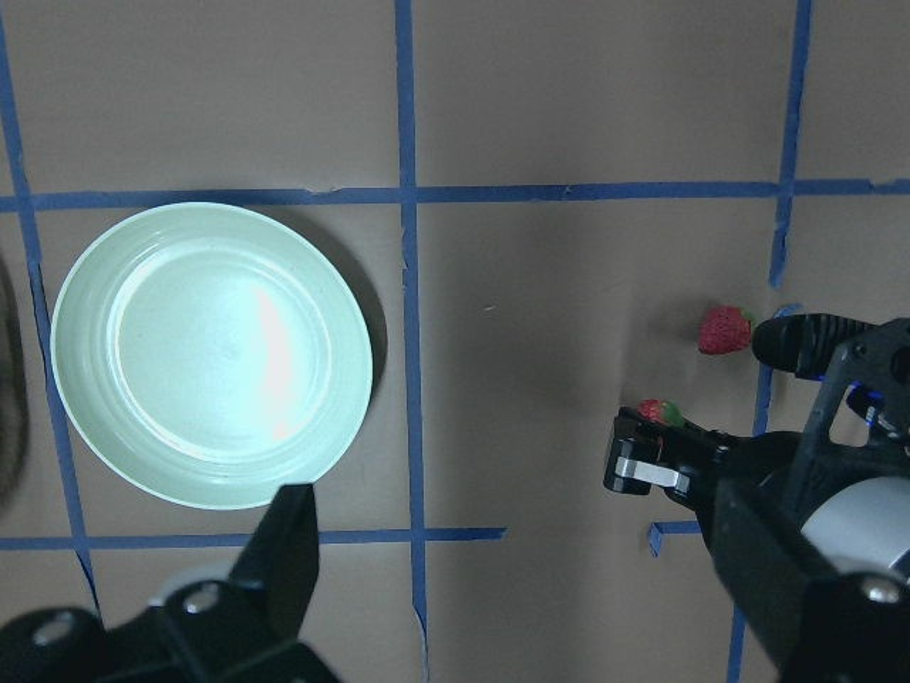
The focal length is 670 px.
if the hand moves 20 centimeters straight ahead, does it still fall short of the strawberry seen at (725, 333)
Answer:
Yep
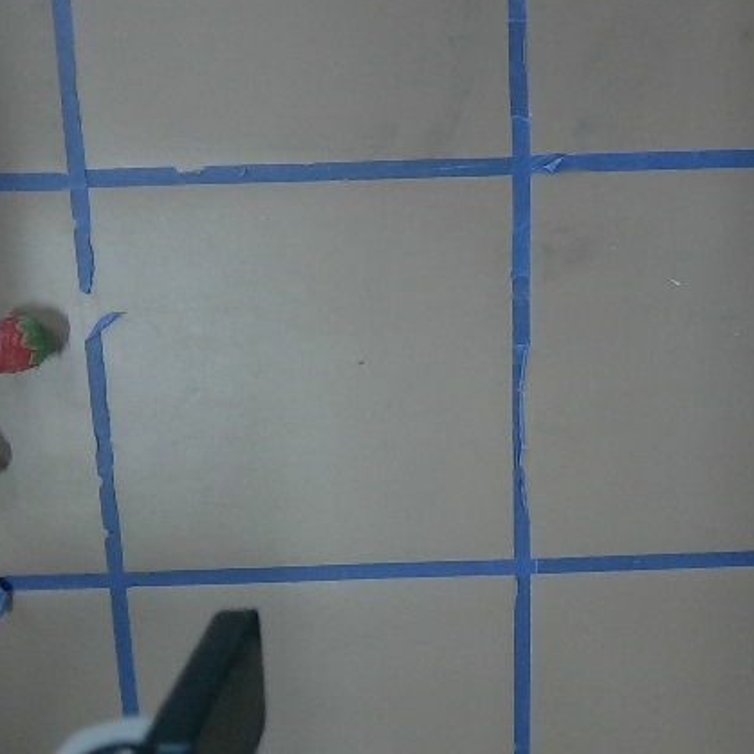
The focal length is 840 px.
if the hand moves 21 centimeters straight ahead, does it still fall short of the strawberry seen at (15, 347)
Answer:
Yep
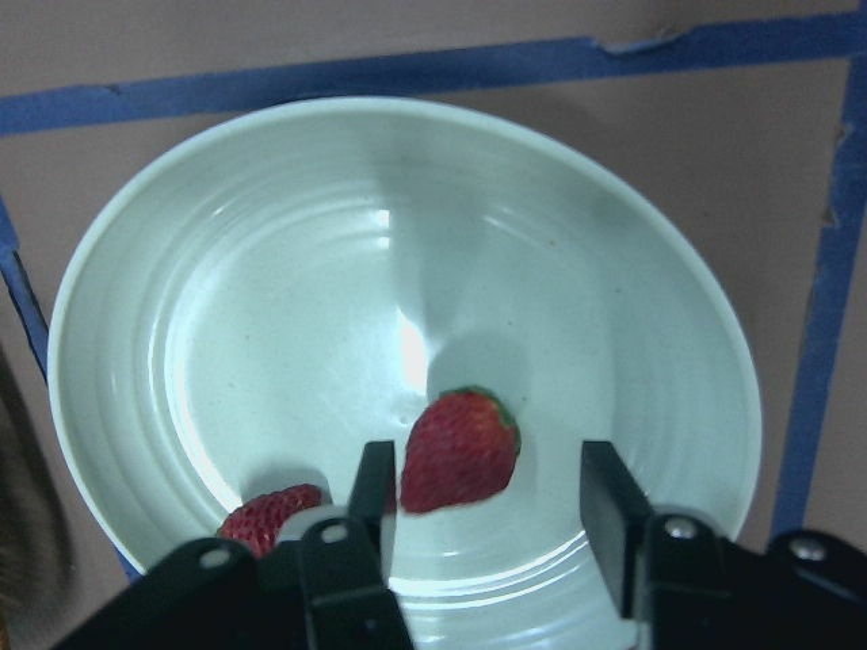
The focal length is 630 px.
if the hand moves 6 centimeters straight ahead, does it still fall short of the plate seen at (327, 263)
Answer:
Nope
